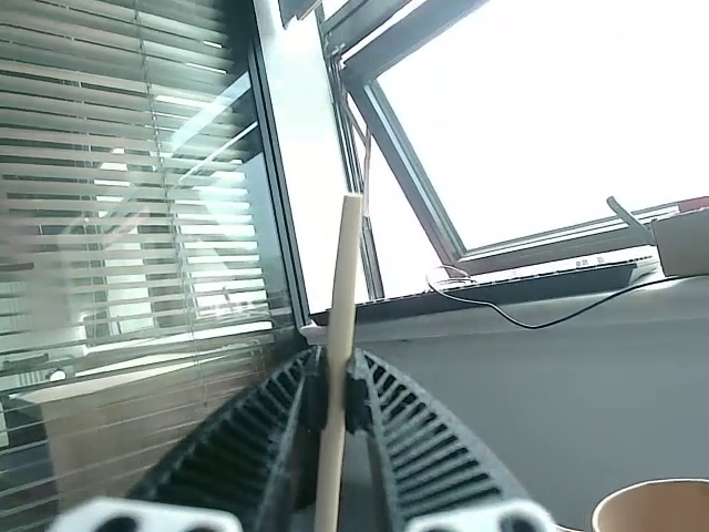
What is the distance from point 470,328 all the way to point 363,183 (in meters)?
0.482

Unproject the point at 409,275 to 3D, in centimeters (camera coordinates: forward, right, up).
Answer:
(100.1, 8.4, -1.8)

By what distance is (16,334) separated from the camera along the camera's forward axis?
1.977 ft

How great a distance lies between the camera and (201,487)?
82 millimetres

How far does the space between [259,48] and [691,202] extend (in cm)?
69.3

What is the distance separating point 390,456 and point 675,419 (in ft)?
1.499

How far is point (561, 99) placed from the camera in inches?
31.20

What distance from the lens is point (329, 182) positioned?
901mm

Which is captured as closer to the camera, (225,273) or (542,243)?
(225,273)

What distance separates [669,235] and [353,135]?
65.1 cm

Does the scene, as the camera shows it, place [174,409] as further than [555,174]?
No

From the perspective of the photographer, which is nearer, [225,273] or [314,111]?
[225,273]

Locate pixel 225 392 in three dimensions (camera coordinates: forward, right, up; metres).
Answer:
(0.756, -0.215, -0.191)

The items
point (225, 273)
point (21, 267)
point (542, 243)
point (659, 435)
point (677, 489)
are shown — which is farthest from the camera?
point (542, 243)

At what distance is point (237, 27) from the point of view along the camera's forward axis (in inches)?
33.54

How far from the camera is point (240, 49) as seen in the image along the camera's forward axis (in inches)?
33.44

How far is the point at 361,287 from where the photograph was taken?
0.906 m

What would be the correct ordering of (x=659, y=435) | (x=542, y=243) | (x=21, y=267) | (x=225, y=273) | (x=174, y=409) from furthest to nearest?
1. (x=542, y=243)
2. (x=225, y=273)
3. (x=174, y=409)
4. (x=21, y=267)
5. (x=659, y=435)

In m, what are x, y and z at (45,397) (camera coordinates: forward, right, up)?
(0.615, -0.395, -0.161)

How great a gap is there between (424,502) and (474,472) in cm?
1.1

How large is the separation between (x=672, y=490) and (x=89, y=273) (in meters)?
0.672

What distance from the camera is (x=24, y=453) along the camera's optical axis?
593mm

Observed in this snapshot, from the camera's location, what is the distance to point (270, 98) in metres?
0.838
